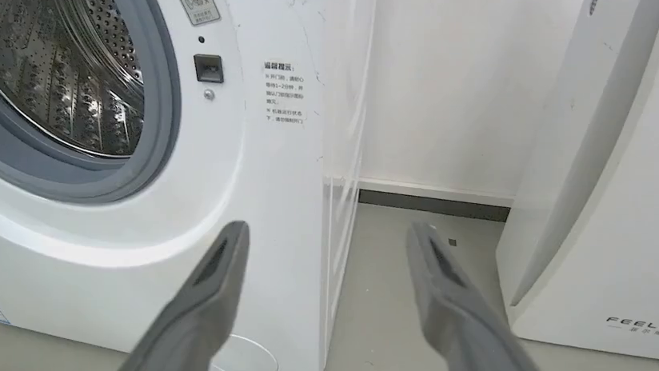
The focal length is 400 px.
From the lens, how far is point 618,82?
1.444ft

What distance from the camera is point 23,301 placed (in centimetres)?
56.9

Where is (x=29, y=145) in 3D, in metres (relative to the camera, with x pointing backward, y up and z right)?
(-0.501, 0.053, -0.391)

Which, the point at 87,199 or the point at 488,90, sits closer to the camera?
the point at 87,199

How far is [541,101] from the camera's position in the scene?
770 millimetres

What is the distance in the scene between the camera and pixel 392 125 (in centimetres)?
86.9

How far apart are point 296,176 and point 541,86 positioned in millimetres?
620

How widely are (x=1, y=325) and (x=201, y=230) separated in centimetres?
55.5

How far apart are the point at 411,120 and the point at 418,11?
0.211m

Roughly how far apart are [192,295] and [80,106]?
700 mm

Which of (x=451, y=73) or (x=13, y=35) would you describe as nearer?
(x=13, y=35)

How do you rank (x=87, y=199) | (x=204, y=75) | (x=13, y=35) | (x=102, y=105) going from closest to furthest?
(x=204, y=75)
(x=87, y=199)
(x=13, y=35)
(x=102, y=105)

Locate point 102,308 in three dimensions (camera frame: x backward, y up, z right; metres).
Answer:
(-0.527, -0.170, -0.315)

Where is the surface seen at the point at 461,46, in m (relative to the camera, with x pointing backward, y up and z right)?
(-0.755, 0.258, 0.245)

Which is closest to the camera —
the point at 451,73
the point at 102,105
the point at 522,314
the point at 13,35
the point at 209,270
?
the point at 209,270

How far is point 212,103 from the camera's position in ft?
1.127

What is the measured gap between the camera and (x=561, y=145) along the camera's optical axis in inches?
21.78

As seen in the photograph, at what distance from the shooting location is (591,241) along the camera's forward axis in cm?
50.5

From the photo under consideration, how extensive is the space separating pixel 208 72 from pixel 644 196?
490 millimetres

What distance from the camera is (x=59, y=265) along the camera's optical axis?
49.1cm

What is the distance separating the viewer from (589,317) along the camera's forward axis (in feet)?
1.938

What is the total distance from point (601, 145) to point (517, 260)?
254 millimetres

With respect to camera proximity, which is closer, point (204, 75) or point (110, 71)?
point (204, 75)
